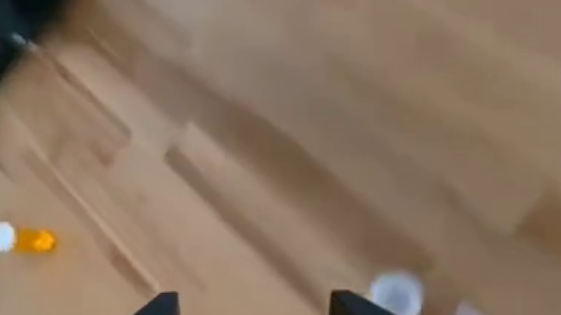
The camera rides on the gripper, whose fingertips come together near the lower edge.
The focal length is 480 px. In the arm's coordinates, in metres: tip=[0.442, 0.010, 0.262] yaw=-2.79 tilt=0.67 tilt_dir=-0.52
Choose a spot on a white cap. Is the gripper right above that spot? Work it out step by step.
White cap: pixel (396, 291)
Where the gripper would land: (401, 299)
Gap right in the picture ≈ 0.004 m
Gap up in the picture ≈ 0.005 m
Picture right, in the arm's axes = (cos(yaw), sin(yaw)) = (cos(-2.79), sin(-2.79)) = (-0.939, -0.344)
Picture up, in the arm's axes = (-sin(yaw), cos(yaw)) = (0.344, -0.939)
Move = gap right × picture right + gap up × picture up = 0.004 × (-0.939, -0.344) + 0.005 × (0.344, -0.939) = (-0.002, -0.006) m
Target = tip + move = (0.442, 0.010) + (-0.002, -0.006) = (0.440, 0.004) m
Distance to move = √((-0.002)² + (-0.006)²) = 0.006 m
Lined up (within 0.02 m)? 0.006 < 0.02, so yes
